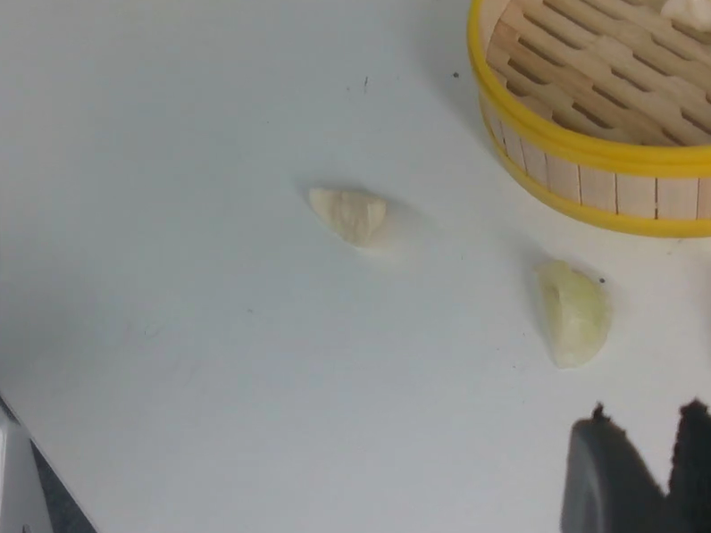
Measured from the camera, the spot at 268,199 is twenty-one inches away.
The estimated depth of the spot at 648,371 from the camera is sixteen inches.
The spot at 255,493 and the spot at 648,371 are eight inches apart.
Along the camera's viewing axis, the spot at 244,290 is twenty inches out.
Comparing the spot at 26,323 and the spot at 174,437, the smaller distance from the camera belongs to the spot at 174,437.
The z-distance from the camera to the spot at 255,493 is seventeen inches.
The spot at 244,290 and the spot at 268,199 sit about three inches from each other.
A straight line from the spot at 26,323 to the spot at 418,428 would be eleven inches long.
